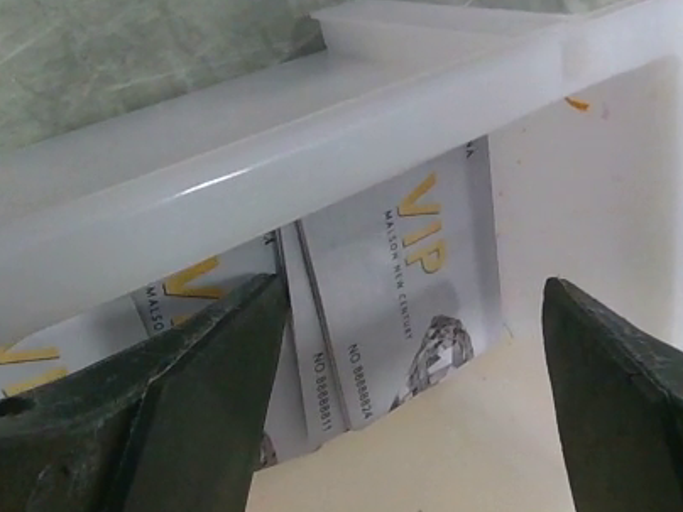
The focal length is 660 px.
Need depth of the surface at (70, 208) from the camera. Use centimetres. About 8.2 centimetres.
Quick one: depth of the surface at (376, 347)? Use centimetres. About 19.1 centimetres.
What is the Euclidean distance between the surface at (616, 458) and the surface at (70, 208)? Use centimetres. About 8.1 centimetres.
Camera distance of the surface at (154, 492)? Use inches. About 3.4 inches.
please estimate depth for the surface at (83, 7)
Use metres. About 0.133 metres.
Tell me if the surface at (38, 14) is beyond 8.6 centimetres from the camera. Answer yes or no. Yes.
